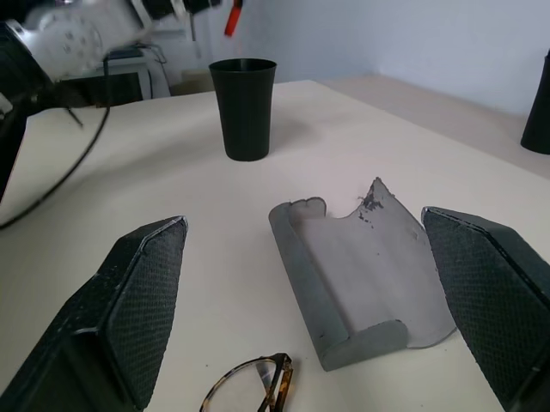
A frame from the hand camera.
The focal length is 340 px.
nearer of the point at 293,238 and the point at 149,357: the point at 149,357
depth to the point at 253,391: 0.20 m
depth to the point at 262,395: 0.19 m
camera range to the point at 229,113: 0.41 m
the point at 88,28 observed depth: 0.31 m
